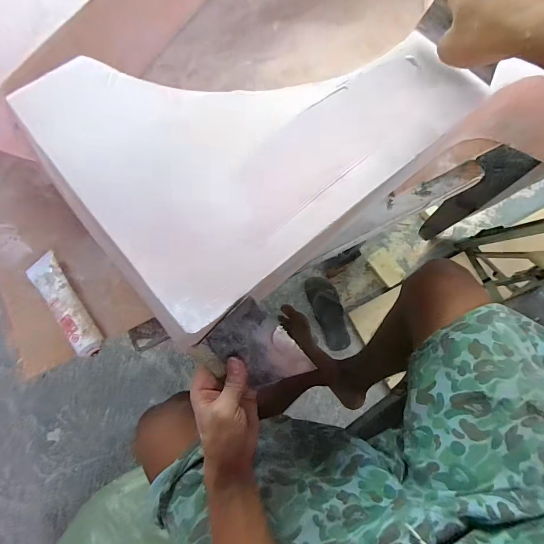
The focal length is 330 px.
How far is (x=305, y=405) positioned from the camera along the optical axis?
1145mm

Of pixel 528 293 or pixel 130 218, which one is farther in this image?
pixel 528 293

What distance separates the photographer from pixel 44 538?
1.064 m

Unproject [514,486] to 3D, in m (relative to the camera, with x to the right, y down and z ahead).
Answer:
(0.268, 0.238, 0.363)

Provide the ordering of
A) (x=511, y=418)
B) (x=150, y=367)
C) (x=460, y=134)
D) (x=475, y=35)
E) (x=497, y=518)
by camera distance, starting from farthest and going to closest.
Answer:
1. (x=150, y=367)
2. (x=460, y=134)
3. (x=511, y=418)
4. (x=497, y=518)
5. (x=475, y=35)

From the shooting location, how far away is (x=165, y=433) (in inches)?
19.53

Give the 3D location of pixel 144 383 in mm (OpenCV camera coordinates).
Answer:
(-456, 396, 1171)

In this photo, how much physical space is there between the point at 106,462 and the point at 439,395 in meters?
1.153

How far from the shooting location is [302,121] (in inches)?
15.15

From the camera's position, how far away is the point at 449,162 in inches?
20.95

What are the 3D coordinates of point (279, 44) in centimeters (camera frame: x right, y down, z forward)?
(1.4, -39.5, 57.1)

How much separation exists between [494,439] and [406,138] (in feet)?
1.210

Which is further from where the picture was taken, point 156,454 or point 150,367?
point 150,367

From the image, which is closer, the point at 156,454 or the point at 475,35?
the point at 475,35

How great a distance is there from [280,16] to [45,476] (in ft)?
4.789

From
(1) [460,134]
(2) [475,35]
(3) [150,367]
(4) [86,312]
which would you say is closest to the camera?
(2) [475,35]

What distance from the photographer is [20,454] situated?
111.1 cm

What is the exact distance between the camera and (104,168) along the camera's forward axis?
14.24 inches

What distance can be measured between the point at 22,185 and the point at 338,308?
986 mm

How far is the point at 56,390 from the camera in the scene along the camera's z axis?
1124 mm

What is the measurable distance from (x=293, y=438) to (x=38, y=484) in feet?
3.584

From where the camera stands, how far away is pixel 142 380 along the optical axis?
116.9 centimetres

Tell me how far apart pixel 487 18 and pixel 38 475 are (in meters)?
1.529
